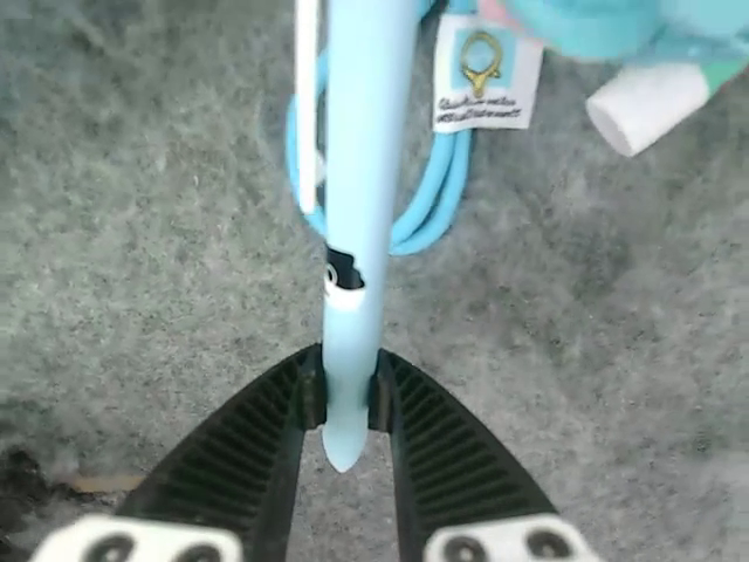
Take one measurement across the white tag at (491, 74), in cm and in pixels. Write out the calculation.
Real size ≈ 2.9 cm
Endpoints: (434, 73), (538, 75)
Apparent size = √((538 − 434)² + (75 − 73)²) = 104 px
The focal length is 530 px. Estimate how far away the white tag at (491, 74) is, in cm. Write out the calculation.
Depth = focal length × real size / apparent size = 530 × 2.9 / 104 = 14.8 cm
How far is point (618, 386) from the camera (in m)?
0.187
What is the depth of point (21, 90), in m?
0.145
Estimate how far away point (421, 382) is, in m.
0.120
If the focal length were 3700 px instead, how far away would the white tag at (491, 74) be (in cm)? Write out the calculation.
Depth = focal length × real size / apparent size = 3700 × 2.9 / 104 = 103.2 cm
